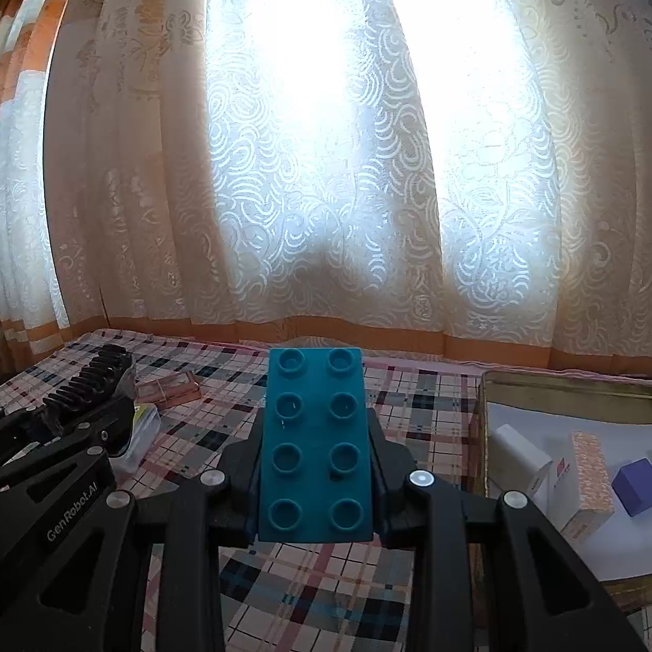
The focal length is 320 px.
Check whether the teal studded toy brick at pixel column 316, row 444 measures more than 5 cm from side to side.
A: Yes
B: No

B

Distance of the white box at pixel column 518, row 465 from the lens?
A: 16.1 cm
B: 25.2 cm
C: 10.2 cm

A

